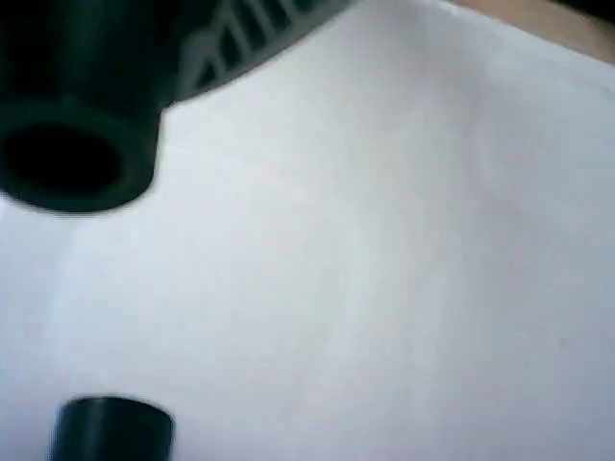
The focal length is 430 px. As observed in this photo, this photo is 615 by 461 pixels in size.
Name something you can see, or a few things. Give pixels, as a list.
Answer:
- held sleeve (73, 163)

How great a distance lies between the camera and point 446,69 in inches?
6.78

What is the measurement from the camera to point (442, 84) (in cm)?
17.5

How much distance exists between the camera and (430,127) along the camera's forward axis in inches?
7.26
